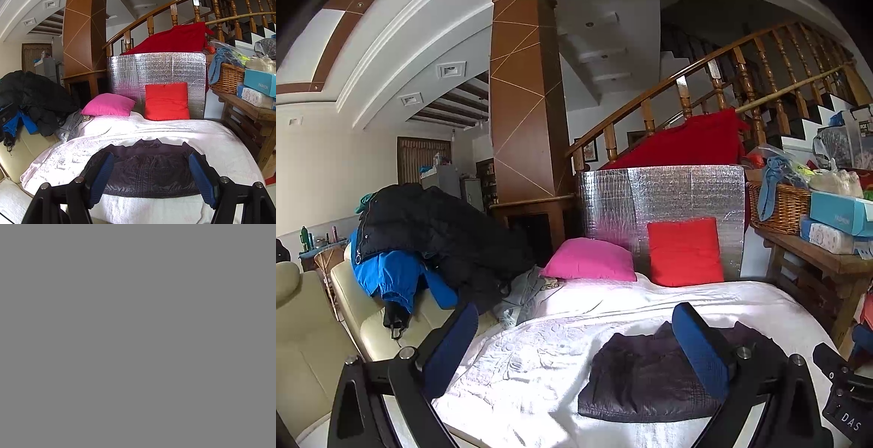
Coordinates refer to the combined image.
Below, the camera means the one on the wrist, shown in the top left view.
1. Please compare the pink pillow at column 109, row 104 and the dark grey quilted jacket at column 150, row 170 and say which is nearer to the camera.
the dark grey quilted jacket
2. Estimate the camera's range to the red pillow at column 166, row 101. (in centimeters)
118.8 centimeters or so.
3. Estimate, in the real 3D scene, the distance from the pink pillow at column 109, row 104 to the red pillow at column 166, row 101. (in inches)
Estimated: 20.7 inches.
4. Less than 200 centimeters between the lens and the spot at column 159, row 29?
no
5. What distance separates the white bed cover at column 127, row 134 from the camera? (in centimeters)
I'd say 90.2 centimeters.
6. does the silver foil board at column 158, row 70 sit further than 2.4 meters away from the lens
no
